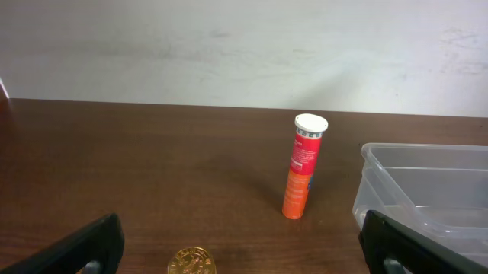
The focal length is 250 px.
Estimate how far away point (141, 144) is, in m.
0.457
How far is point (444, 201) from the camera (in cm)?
34.1
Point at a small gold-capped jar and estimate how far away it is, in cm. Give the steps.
Position in the image: (192, 262)
Edges: (170, 260), (213, 260)
Apparent size = 213 - 170 = 43 px
Physical size ≈ 4.5 cm
Distance = focal length × physical size / apparent size = 250 × 4.5 / 43 = 26.2 cm
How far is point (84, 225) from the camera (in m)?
0.295
